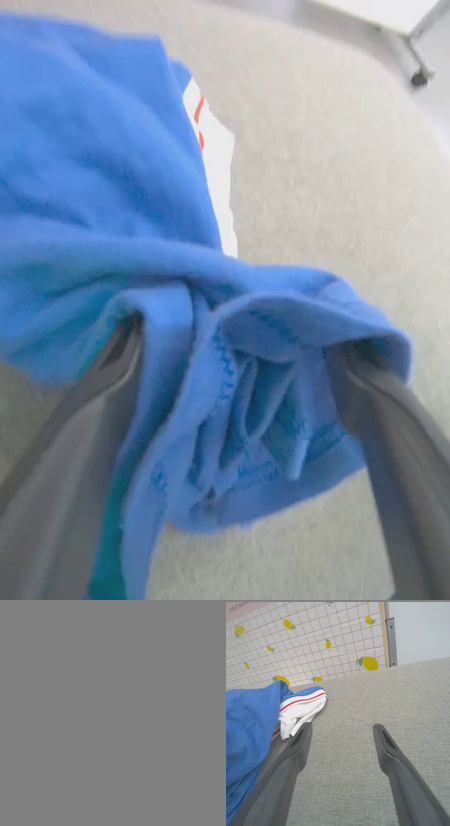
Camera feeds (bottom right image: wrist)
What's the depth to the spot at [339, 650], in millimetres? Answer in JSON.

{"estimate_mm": 840}

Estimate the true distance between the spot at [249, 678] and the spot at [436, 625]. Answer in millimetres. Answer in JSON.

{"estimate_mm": 1229}

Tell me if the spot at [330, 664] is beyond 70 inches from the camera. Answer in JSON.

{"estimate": false}

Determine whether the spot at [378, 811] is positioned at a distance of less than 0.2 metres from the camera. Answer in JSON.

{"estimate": true}

